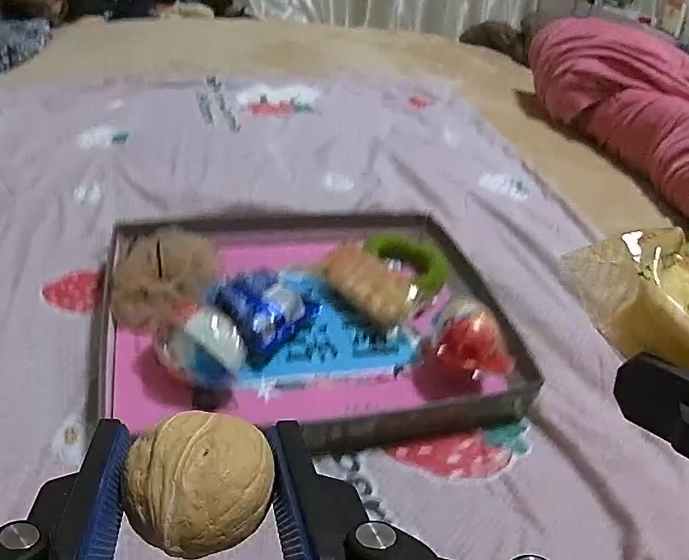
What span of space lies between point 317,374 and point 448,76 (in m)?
0.989

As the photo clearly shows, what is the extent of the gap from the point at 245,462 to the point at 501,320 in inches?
13.87

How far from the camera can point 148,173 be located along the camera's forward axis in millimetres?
545

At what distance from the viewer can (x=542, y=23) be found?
1.444 meters

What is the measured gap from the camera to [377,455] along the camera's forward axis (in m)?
0.328

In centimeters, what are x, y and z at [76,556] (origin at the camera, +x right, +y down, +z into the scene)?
(-3.9, 4.3, 6.5)

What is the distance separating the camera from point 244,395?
13.49 inches

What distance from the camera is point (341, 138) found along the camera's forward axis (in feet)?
2.268

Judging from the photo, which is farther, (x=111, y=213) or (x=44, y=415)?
(x=111, y=213)

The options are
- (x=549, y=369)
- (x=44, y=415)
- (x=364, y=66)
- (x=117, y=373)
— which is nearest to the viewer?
(x=44, y=415)

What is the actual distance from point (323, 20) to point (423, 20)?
60.5 cm

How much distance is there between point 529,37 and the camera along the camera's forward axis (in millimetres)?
1501

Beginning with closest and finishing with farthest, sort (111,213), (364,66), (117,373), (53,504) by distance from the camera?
1. (53,504)
2. (117,373)
3. (111,213)
4. (364,66)

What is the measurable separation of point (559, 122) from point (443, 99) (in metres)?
0.261

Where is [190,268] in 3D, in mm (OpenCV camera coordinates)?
(-114, -9, 383)

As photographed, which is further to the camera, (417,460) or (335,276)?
(335,276)

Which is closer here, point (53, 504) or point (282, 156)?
point (53, 504)

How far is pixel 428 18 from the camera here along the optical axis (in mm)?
2660

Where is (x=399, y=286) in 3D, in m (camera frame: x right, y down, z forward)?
(0.043, 0.005, 0.412)

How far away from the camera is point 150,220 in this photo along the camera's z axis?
438 mm

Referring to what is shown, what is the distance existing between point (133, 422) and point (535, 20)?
1685mm

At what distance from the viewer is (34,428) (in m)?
0.282

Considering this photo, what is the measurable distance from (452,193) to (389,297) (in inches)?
9.95
